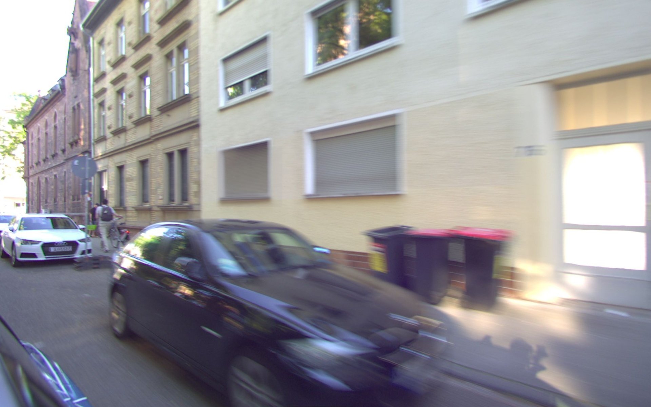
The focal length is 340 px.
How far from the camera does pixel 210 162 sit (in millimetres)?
10510

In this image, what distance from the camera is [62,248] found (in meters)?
9.38

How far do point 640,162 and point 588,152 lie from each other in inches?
21.8

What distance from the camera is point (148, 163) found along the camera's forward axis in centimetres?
1432

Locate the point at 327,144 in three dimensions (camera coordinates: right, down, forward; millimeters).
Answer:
(142, -1257, 7522)

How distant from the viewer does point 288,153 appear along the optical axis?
8.12 metres

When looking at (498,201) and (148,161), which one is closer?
(498,201)

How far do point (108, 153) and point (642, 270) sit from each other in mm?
19979

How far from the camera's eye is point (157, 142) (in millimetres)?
13169

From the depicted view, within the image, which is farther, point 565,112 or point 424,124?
point 424,124

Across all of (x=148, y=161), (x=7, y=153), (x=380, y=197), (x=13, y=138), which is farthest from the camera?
(x=13, y=138)

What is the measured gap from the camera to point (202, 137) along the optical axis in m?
10.8

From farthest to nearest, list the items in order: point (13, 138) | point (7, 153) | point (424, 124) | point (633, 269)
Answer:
point (13, 138) → point (7, 153) → point (424, 124) → point (633, 269)

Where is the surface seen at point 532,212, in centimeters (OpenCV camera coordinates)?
(301, 14, 481)

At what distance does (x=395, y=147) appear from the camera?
6.40m

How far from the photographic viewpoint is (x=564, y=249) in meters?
4.89

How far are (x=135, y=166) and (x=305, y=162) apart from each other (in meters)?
10.6

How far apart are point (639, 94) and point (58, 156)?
3117cm

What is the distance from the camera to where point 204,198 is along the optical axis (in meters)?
10.7

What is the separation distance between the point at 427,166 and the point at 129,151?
564 inches

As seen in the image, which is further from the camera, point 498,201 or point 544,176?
point 498,201

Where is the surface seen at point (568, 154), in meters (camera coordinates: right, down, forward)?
(3.58, -0.67, 4.89)

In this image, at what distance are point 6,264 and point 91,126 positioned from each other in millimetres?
11634
